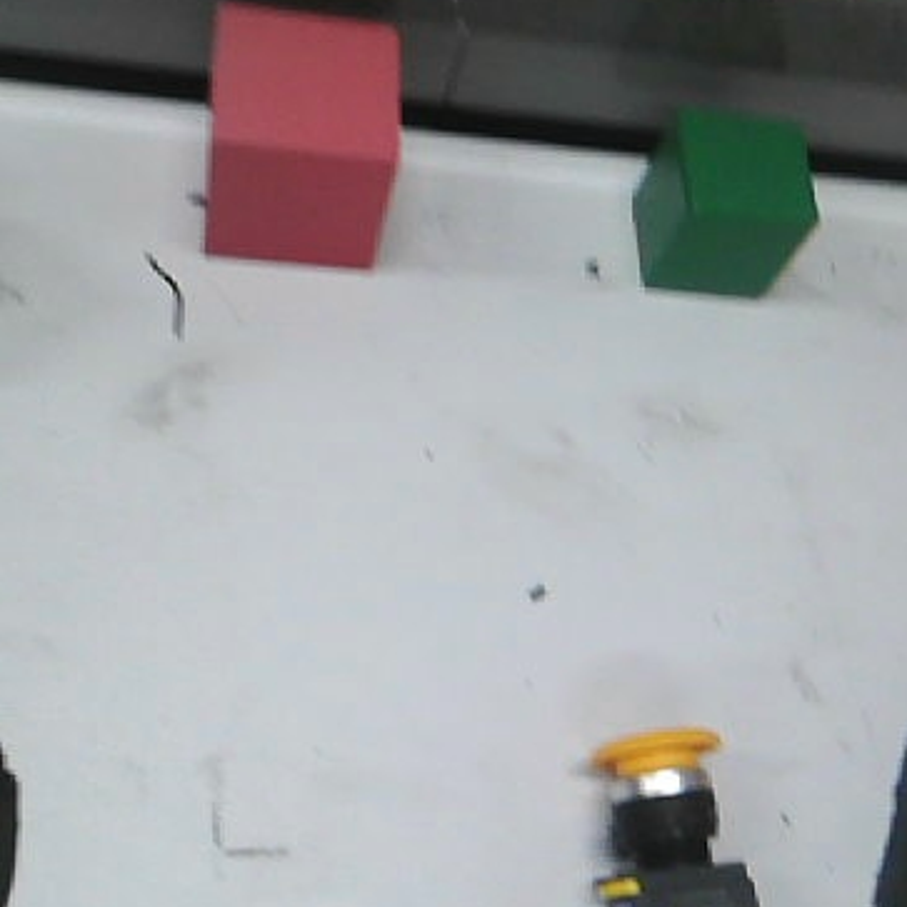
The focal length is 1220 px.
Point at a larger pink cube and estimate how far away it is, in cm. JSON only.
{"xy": [303, 81], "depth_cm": 38.5}
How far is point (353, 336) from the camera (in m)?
0.416
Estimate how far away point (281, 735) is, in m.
0.348
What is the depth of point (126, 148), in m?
0.431
